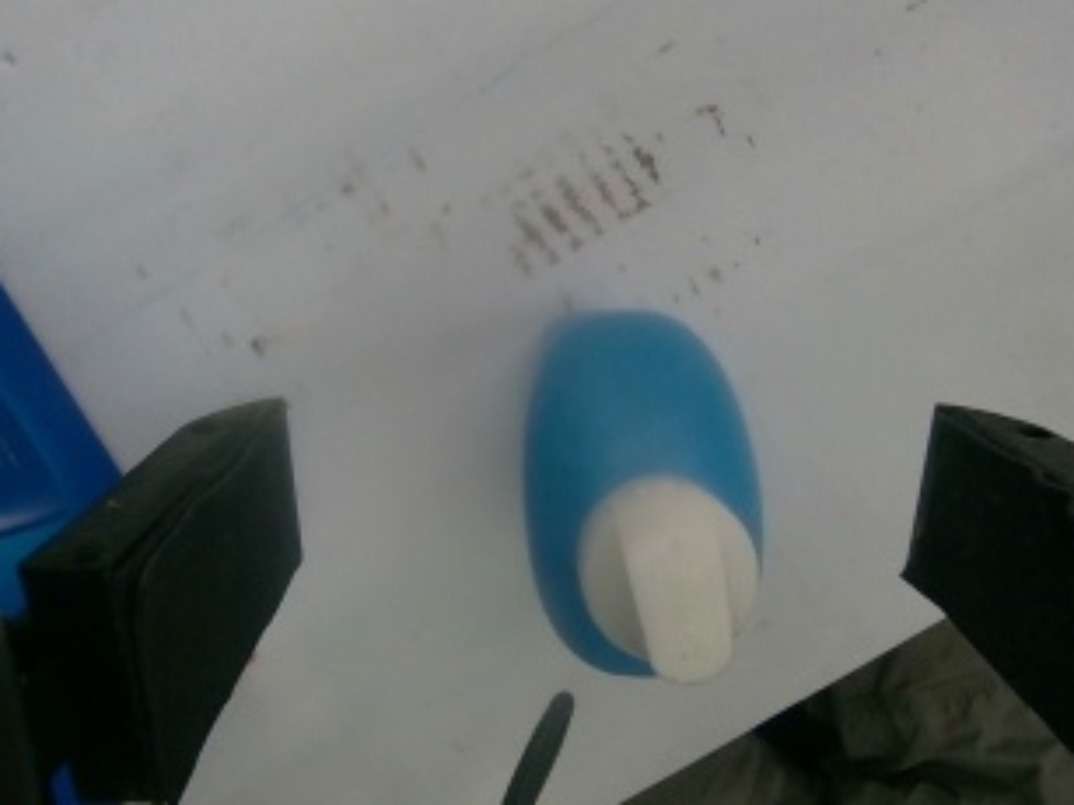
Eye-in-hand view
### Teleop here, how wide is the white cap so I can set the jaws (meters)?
approx. 0.032 m

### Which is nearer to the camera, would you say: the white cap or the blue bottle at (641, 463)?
the white cap

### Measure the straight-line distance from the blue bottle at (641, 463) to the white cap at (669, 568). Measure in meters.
approx. 0.028 m

